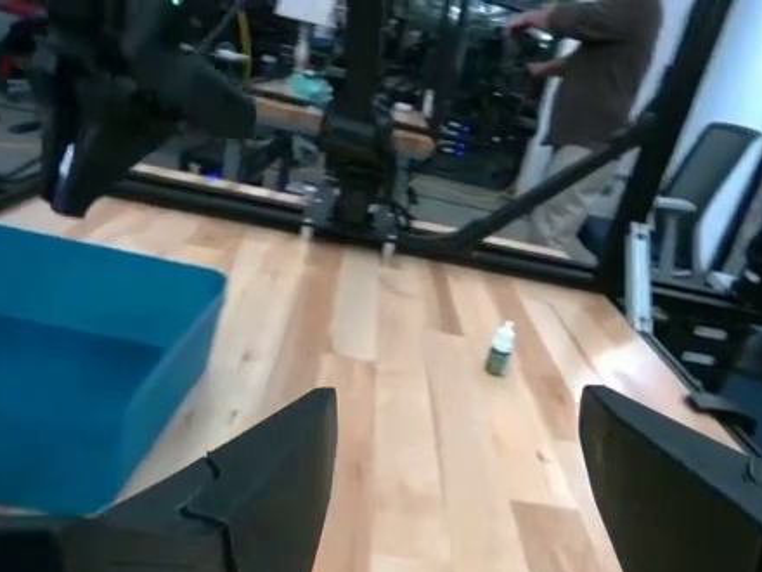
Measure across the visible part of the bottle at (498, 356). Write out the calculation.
Real size: about 5.0 cm
Opposite edges: (492, 375), (510, 322)
Size in pixels = sqrt((510 - 492)^2 + (375 - 322)^2) = 56 px
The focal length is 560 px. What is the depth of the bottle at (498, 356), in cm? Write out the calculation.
Distance from the camera = focal length * real size / size in pixels = 560 * 5.0 / 56 = 50.0 cm
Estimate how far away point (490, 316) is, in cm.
62.2
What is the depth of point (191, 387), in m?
0.38
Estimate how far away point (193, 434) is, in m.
0.34
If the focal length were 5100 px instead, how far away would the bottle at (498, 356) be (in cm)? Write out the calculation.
Distance from the camera = focal length * real size / size in pixels = 5100 * 5.0 / 56 = 455.4 cm
